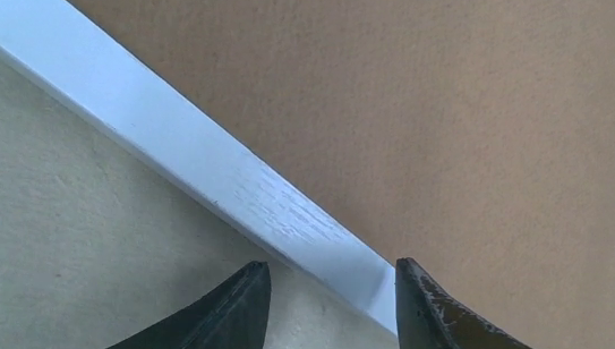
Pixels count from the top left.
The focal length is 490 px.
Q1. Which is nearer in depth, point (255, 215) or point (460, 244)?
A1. point (255, 215)

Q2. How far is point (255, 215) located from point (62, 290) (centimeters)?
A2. 5.7 cm

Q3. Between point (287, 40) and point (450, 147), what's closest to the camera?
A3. point (287, 40)

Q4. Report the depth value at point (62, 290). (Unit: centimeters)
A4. 14.2 cm

